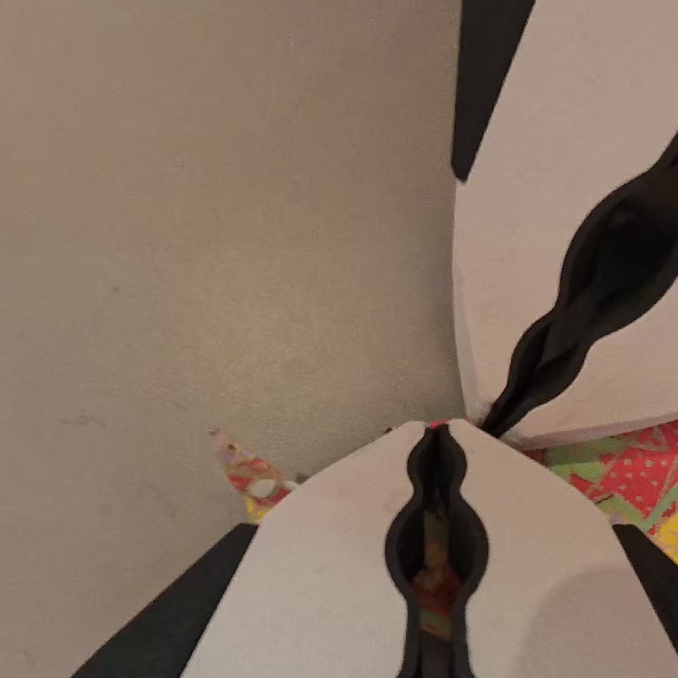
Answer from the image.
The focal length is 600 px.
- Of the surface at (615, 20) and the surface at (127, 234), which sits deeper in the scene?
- the surface at (127, 234)
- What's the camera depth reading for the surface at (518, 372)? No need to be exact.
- 12cm
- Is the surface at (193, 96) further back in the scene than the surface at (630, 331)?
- yep
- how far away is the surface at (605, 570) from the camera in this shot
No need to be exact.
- 8cm
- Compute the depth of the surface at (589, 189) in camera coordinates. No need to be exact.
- 9cm
